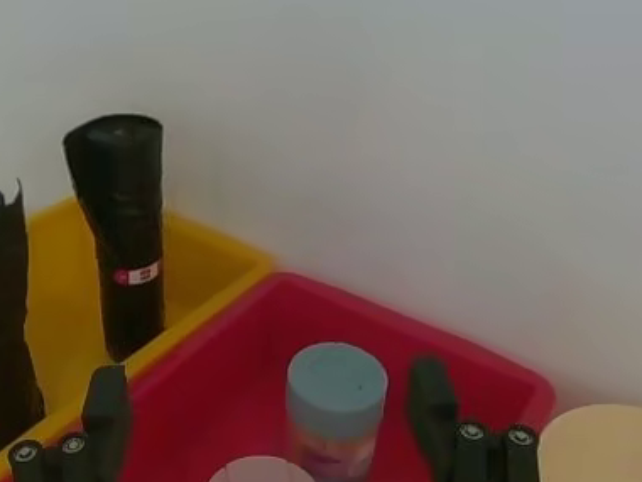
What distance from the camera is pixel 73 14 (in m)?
0.456

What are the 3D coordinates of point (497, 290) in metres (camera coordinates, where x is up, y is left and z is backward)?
(-0.027, -0.096, -0.381)

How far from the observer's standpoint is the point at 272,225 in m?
0.446

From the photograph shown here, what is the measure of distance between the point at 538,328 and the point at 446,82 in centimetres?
14.3

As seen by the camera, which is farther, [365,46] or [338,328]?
[338,328]

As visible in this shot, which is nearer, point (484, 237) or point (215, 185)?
point (484, 237)

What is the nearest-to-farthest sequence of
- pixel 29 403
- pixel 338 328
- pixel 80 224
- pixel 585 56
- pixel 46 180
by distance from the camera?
1. pixel 585 56
2. pixel 29 403
3. pixel 338 328
4. pixel 80 224
5. pixel 46 180

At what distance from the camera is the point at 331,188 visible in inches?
16.11

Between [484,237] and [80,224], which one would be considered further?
[80,224]

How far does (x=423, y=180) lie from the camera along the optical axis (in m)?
0.375

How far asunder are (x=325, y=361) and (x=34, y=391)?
0.164 metres

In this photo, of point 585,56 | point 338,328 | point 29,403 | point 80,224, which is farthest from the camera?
point 80,224

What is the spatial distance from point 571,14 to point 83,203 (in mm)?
263

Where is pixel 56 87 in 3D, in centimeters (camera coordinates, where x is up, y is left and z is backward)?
(12.0, 20.6, -49.7)

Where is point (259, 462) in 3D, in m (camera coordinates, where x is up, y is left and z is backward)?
(-0.093, 0.026, -0.278)

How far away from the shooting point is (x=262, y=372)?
1.416 ft

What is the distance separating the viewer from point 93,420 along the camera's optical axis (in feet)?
0.490

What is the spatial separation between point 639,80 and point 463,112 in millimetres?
78

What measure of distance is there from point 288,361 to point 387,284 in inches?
3.28

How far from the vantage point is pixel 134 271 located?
398 mm

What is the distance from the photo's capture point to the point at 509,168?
348 millimetres

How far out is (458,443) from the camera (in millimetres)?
151

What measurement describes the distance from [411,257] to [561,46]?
0.469ft
